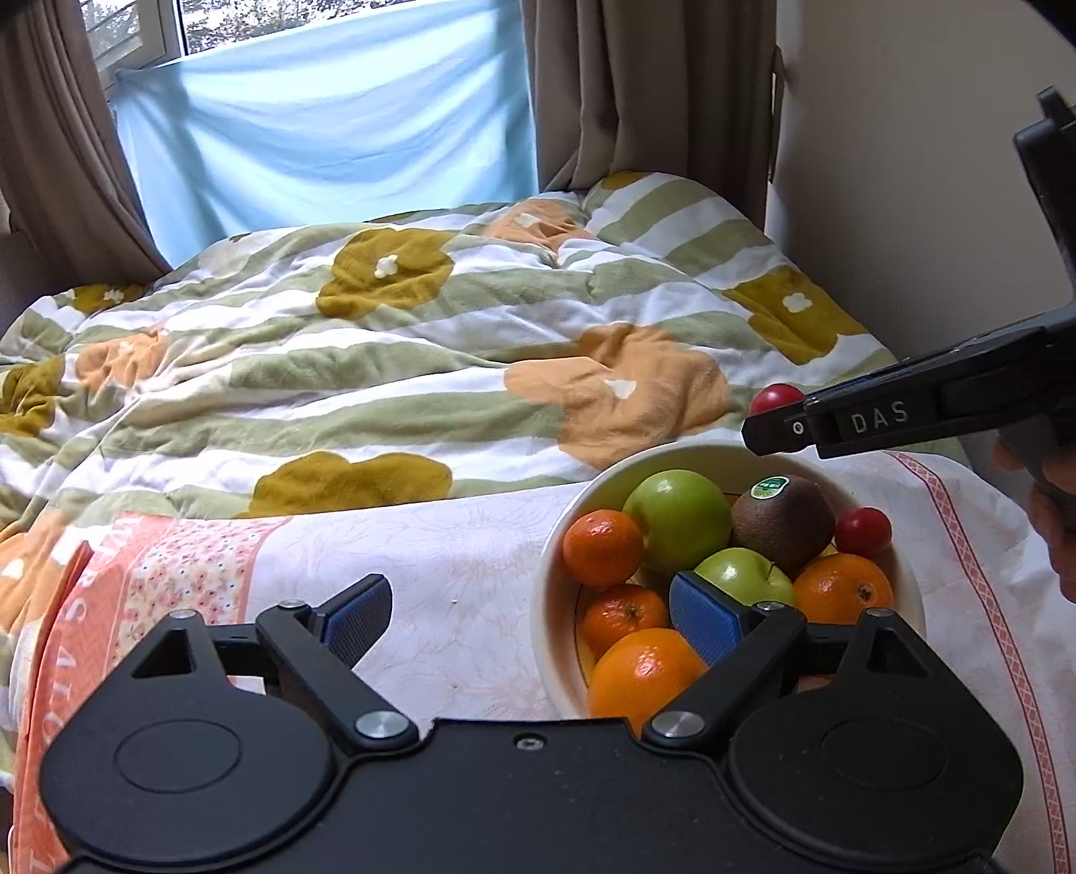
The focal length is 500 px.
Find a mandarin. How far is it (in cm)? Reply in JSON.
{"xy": [602, 548], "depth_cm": 21.8}
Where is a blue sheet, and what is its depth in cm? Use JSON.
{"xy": [323, 122], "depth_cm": 101.7}
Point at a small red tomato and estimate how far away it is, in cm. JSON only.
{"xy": [863, 532], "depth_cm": 20.9}
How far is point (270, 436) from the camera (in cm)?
62.6
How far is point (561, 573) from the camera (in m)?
0.231
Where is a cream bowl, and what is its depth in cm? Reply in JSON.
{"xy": [559, 538], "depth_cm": 23.7}
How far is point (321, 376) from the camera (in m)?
0.671
